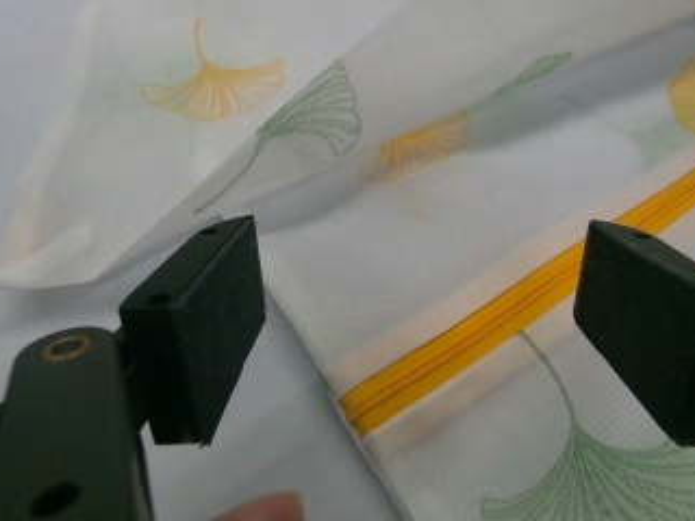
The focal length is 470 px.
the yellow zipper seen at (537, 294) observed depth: 14.2 centimetres
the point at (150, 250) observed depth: 16.9 centimetres
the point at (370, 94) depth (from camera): 20.2 centimetres
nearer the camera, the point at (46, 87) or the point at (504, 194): the point at (504, 194)
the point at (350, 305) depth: 14.7 centimetres
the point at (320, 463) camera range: 12.3 centimetres
